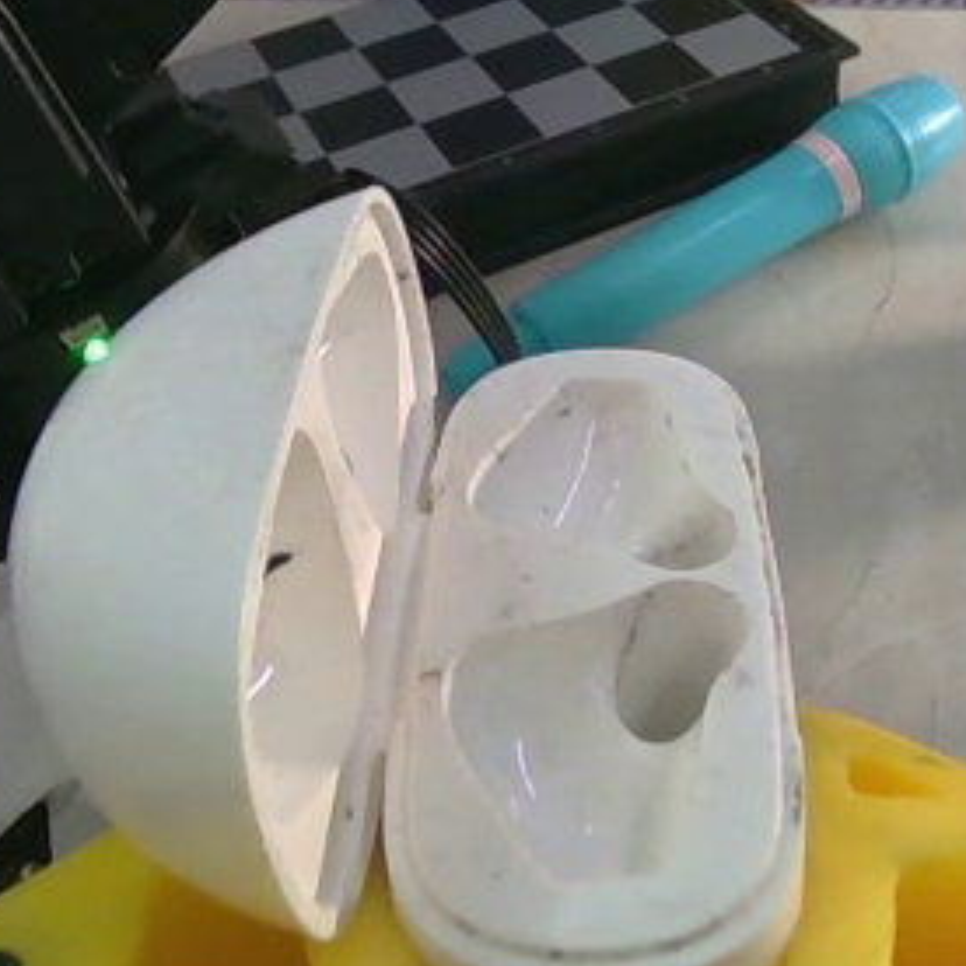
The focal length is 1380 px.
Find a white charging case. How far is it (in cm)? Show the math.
Location: (320, 631)
Edges: (74, 384), (799, 854)
Apparent span = √((799 - 74)² + (854 - 384)²) = 864 px
Physical span ≈ 4.2 cm
Distance = focal length × physical span / apparent span = 1380 × 4.2 / 864 = 6.7 cm
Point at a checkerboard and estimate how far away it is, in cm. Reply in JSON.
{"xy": [544, 71], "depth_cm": 58.9}
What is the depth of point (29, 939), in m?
0.063
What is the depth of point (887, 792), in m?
0.077
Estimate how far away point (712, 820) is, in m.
0.063
